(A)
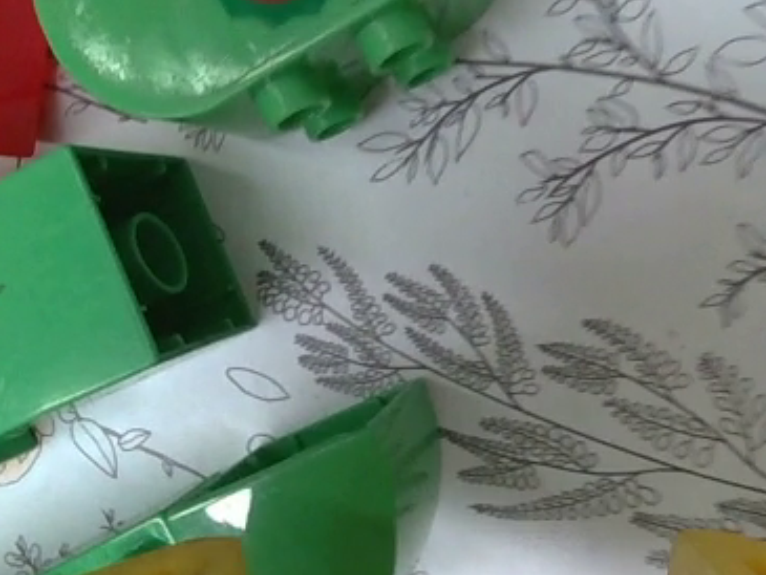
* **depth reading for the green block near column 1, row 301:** 11.0 cm
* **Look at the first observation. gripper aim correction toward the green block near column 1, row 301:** 6.2 cm to the left / 2.0 cm up
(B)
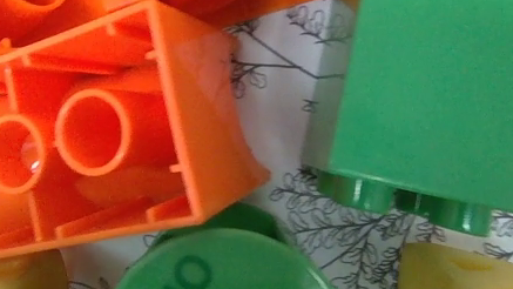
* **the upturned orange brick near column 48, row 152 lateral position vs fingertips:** 3.0 cm to the left
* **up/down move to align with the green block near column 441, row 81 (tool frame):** 4.4 cm up
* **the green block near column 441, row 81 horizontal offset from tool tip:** 3.1 cm to the right
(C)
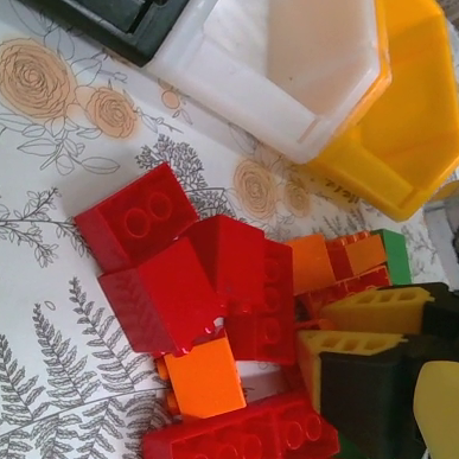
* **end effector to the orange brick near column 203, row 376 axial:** 8.1 cm
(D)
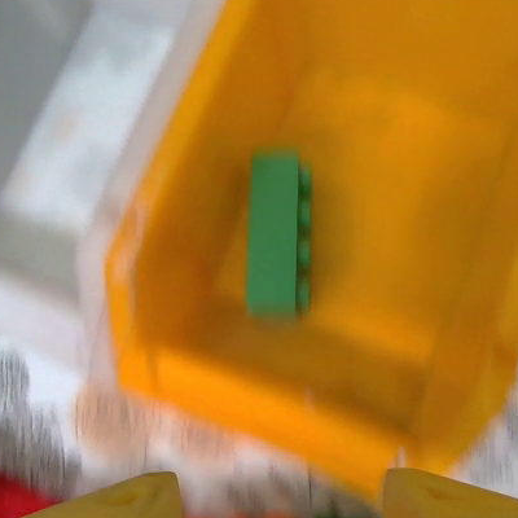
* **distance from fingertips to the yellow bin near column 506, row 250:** 10.9 cm
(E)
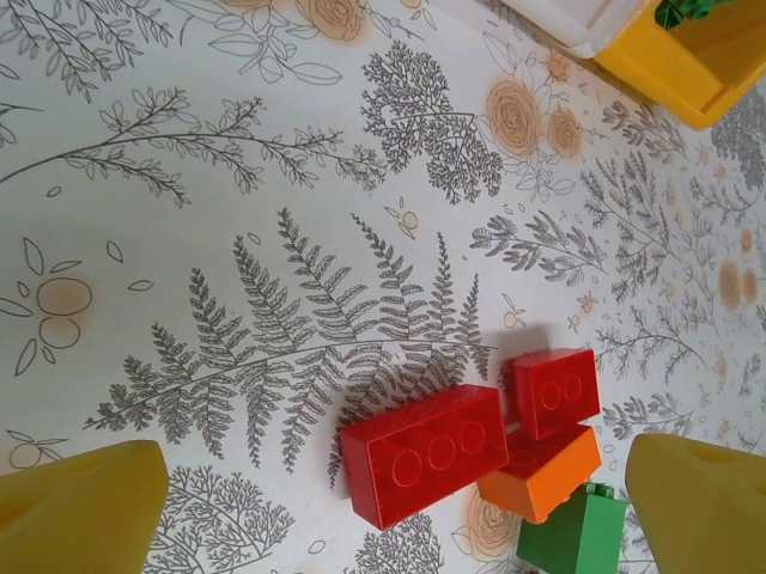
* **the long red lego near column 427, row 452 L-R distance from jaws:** 1.3 cm to the right
